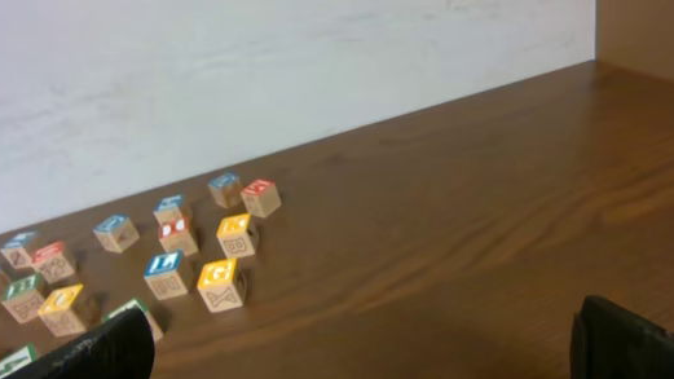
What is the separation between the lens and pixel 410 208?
427mm

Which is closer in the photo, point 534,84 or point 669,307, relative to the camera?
point 669,307

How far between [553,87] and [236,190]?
47.7 cm

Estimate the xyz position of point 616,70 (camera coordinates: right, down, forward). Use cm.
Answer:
(41.8, -17.8, 60.5)

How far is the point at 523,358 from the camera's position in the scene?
0.849 ft

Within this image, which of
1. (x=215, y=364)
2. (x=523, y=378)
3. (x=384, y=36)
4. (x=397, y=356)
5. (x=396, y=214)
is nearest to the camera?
(x=523, y=378)

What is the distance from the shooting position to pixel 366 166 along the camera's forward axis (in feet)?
1.724

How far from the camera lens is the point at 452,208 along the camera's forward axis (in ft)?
1.347

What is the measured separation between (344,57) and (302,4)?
89mm

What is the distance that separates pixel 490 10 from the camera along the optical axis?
0.593m

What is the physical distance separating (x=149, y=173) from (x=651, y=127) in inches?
25.10

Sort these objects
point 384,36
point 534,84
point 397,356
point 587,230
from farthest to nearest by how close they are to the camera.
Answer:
point 534,84, point 384,36, point 587,230, point 397,356

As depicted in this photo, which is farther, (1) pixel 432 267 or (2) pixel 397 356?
(1) pixel 432 267

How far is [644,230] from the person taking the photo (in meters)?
0.326

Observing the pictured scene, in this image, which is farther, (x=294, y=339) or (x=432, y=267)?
(x=432, y=267)

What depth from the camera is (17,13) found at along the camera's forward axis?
48.9 cm

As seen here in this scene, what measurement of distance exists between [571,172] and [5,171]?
0.688 meters

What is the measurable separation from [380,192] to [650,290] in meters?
0.260

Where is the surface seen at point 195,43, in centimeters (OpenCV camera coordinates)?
(-17.8, -18.6, 53.9)

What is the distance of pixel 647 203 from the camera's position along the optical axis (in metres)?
0.352

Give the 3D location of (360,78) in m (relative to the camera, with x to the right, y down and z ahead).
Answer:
(0.034, -0.159, 0.601)

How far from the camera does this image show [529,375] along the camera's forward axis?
0.817ft

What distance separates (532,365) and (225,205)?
14.54 inches
